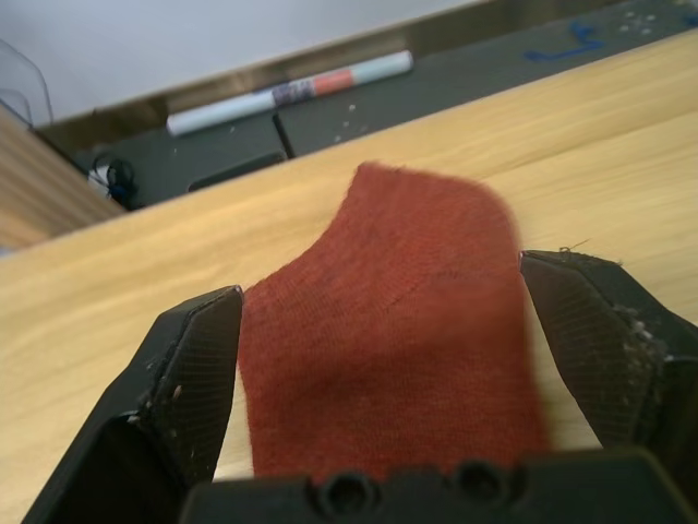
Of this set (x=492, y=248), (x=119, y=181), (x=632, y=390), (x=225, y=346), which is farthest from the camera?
(x=119, y=181)

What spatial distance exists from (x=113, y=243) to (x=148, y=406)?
5.07 inches

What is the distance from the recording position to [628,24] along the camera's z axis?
99.5 centimetres

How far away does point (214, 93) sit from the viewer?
97.5cm

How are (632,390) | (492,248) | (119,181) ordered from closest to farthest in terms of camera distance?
(632,390)
(492,248)
(119,181)

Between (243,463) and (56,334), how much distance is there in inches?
3.63

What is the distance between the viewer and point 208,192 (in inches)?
6.84

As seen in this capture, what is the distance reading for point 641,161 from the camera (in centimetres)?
15.0

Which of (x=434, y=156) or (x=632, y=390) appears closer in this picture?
(x=632, y=390)

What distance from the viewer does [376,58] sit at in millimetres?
979

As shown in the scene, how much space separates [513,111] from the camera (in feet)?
0.549

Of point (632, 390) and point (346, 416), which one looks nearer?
point (632, 390)

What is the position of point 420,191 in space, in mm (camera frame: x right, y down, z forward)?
(23, -23, 145)

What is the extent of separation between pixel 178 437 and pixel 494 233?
4.13 inches

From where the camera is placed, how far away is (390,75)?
1.009 m

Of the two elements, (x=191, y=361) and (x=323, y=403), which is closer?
(x=191, y=361)

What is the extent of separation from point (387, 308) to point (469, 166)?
6.7cm

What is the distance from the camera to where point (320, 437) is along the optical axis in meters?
0.107

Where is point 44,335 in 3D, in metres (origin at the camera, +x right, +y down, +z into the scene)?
(-0.110, 0.027, 0.154)

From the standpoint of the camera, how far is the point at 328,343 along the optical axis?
0.388 feet

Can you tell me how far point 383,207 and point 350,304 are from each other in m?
0.036

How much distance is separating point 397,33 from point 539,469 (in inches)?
40.78

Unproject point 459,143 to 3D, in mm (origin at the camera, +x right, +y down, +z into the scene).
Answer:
(41, -44, 162)
